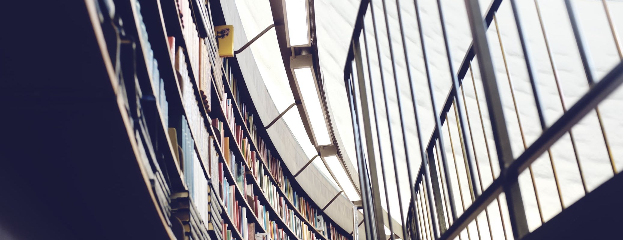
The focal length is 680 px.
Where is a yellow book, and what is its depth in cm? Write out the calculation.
Pixel: (174, 142)
Edge pixels: (171, 127), (178, 161)
Apparent span = sqrt((178 - 171)^2 + (161 - 127)^2) = 35 px
Physical span: about 19.5 cm
Distance from the camera = focal length * physical span / apparent span = 680 * 19.5 / 35 = 378.9 cm
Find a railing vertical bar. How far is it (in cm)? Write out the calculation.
Pixel: (518, 115)
Edge pixels: (493, 15), (544, 222)
Apparent span = sqrt((544 - 493)^2 + (222 - 15)^2) = 213 px
Physical span: about 95.2 cm
Distance from the camera = focal length * physical span / apparent span = 680 * 95.2 / 213 = 303.9 cm
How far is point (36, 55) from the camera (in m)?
2.625
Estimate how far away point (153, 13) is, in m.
3.597
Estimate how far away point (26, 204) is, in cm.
310.4
